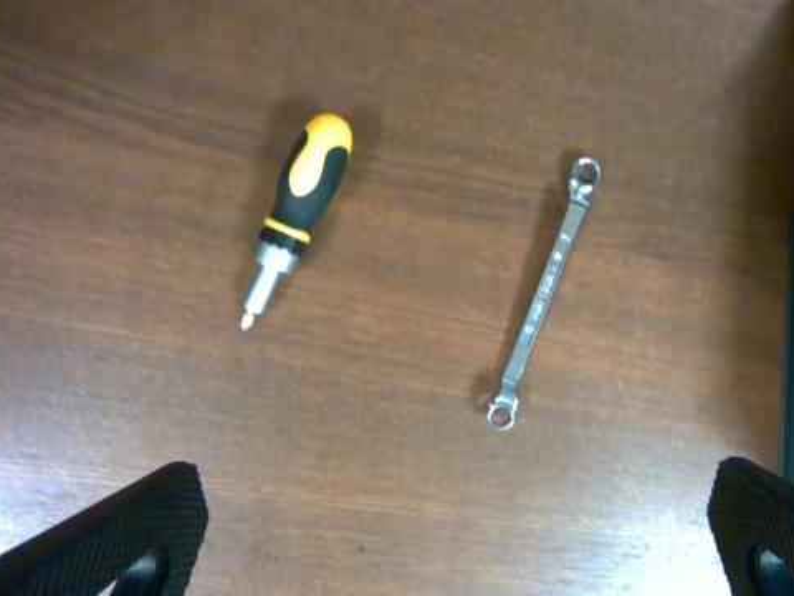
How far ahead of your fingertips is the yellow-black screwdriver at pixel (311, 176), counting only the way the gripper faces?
~0.197 m
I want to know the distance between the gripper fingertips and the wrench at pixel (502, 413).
~0.219 m
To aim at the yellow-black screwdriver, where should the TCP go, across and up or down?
left 0.075 m, then up 0.009 m
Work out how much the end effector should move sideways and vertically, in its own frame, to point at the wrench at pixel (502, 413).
right 0.023 m, then down 0.124 m
